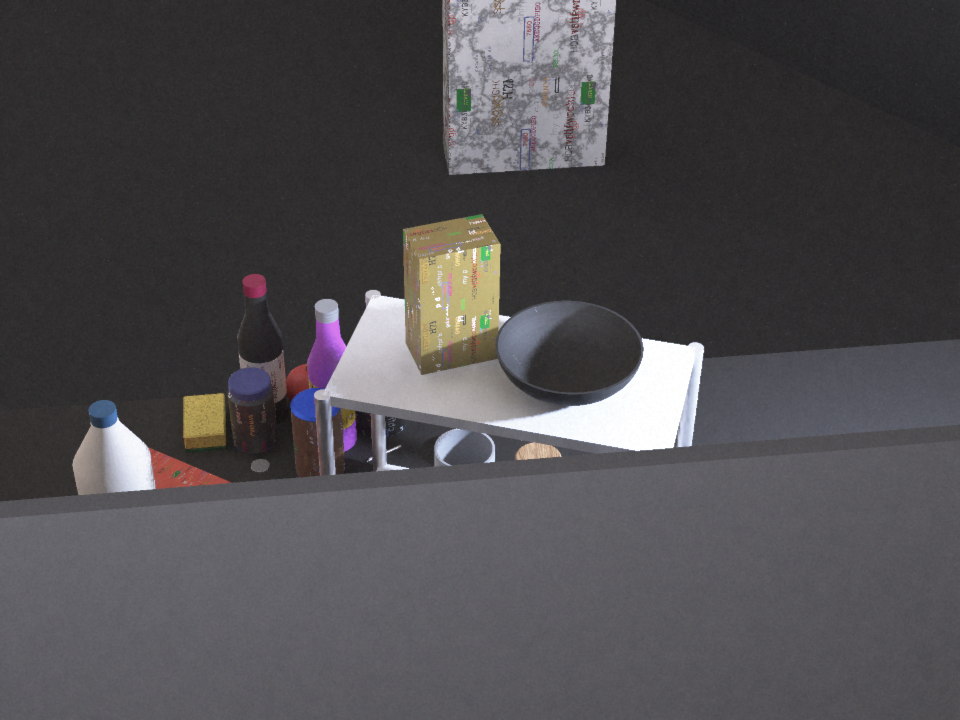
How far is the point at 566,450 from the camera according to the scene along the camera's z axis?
7.281 feet

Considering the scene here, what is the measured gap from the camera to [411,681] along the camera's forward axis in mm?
1522

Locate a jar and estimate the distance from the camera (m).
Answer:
(252, 410), 2.150 m

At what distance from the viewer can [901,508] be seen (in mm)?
1455

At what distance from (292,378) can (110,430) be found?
469mm

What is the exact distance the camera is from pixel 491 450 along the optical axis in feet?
6.759

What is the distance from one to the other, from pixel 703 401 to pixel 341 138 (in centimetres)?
209.5

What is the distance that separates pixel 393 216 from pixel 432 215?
0.094 metres

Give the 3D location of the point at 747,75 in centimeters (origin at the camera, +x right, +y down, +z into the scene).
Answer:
(73.5, -78.1, 445.2)

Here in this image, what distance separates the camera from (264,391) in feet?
7.037

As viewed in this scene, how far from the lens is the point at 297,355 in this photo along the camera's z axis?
350.2cm

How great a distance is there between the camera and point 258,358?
7.122 feet

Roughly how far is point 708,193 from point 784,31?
713mm

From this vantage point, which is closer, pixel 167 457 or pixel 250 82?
pixel 167 457

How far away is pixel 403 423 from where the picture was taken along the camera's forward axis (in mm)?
2237

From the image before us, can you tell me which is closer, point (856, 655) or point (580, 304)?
point (856, 655)

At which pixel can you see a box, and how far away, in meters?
[451, 293], 1.814 meters

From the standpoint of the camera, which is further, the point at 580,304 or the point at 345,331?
the point at 345,331

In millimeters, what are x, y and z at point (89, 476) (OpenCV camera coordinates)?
(-440, 131, 1824)
